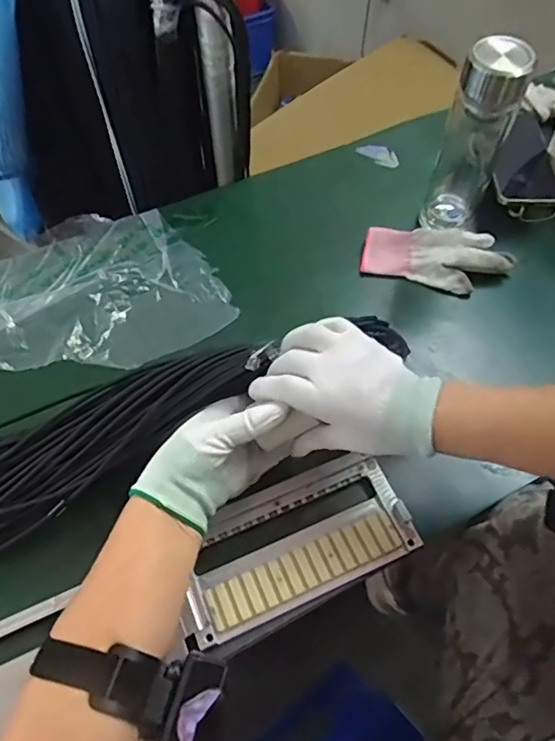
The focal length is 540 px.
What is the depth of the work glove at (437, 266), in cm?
63.0
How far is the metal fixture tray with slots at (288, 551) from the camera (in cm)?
47.4
